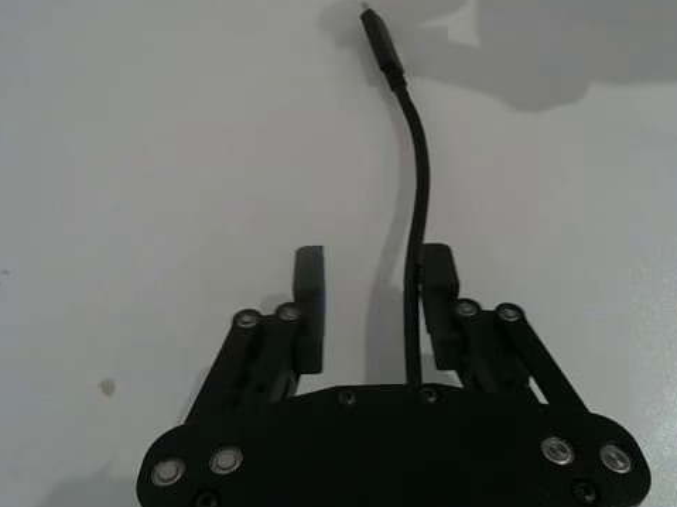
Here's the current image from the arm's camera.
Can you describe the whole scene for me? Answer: A black mechanical gripper with two open fingers reaches in from the bottom of the view over a plain, pale surface. A black cable runs up alongside the inner side of the right finger and curves to a plug near the top. Soft shadows fall across the surface, and there is a small brownish spot on the left.
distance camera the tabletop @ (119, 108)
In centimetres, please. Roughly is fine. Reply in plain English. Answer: The range from the camera to the tabletop @ (119, 108) is 24 cm.
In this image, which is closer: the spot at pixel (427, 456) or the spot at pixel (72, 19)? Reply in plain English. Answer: Of the spot at pixel (427, 456) and the spot at pixel (72, 19), the lower depth value goes to the spot at pixel (427, 456).
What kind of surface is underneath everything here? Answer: It's a plain, smooth, pale surface that looks white or light grey.
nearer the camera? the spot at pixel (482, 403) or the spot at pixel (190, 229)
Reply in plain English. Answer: Checking the spot at pixel (482, 403) against the spot at pixel (190, 229), the one with less depth is the spot at pixel (482, 403).
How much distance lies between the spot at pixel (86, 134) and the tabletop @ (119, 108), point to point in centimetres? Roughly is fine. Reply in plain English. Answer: Measured in 3D, the distance from the spot at pixel (86, 134) to the tabletop @ (119, 108) is 2 cm.
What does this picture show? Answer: A black two-fingered gripper is held over a pale surface, with a black cable ending in a slim plug stretching out past its fingers.
